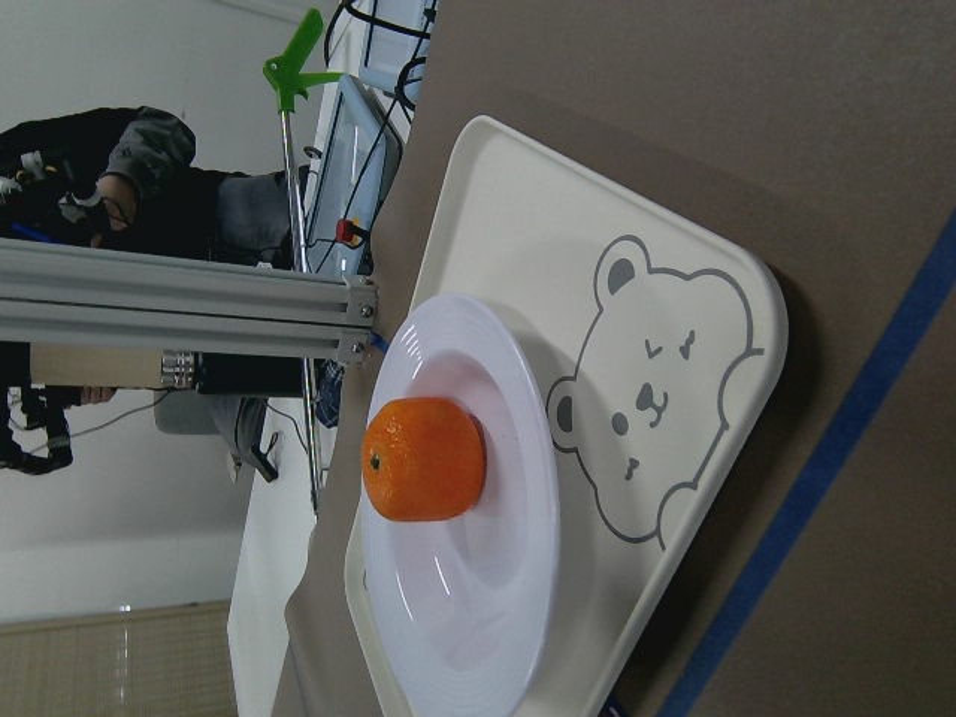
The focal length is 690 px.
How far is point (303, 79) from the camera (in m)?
0.979
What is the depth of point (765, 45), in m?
0.235
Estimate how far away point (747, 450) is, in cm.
23.3
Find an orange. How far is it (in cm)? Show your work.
Position in the image: (423, 447)
Edge pixels: (362, 459), (484, 459)
Size in pixels = 484 - 362 = 122 px
Actual size ≈ 6.6 cm
Depth = focal length × actual size / size in pixels = 690 × 6.6 / 122 = 37.3 cm
